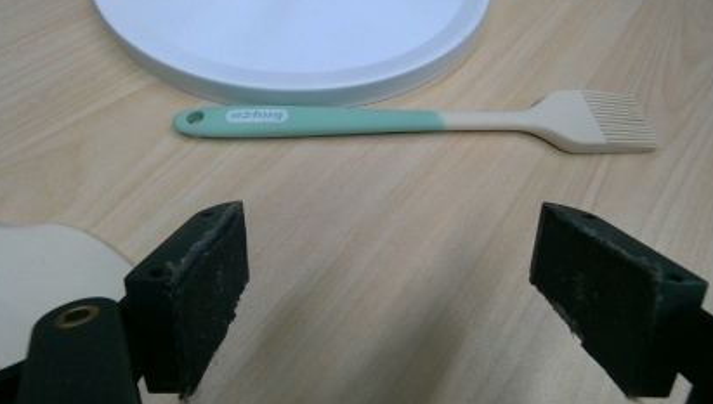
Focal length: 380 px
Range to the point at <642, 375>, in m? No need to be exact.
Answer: It's roughly 0.06 m from the lens.
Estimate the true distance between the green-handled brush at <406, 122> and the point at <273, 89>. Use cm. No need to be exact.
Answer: I'd say 6 cm.
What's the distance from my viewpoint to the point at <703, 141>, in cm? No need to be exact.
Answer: Looks like 17 cm.
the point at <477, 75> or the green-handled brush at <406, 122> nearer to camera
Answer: That's the green-handled brush at <406, 122>.
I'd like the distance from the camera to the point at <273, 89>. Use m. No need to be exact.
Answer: 0.15 m from the camera.
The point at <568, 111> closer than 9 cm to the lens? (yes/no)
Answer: No
